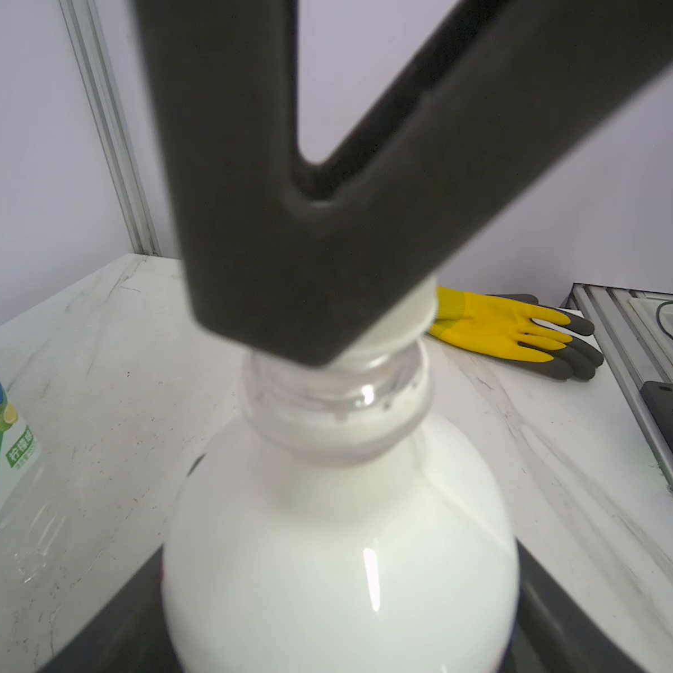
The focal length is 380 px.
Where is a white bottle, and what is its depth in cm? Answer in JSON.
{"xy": [339, 552], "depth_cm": 6.0}
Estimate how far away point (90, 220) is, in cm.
59.8
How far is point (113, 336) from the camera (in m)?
0.448
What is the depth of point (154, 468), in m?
0.305
